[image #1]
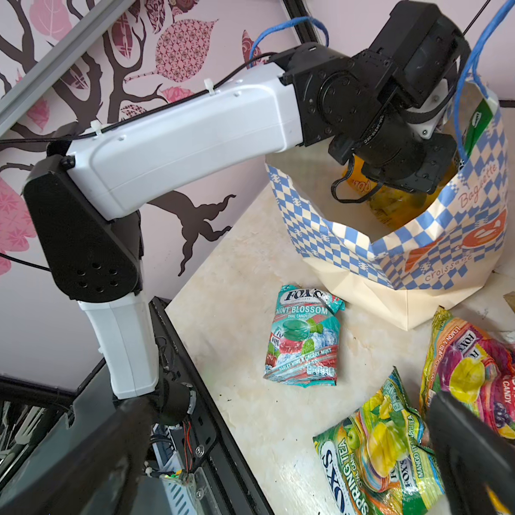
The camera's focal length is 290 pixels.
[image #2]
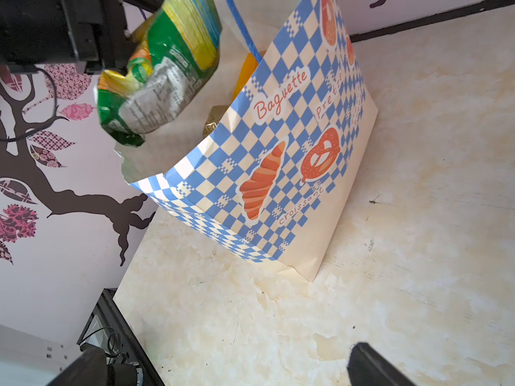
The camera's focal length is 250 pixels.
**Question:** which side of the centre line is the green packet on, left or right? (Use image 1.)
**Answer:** right

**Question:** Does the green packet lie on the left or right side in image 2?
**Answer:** left

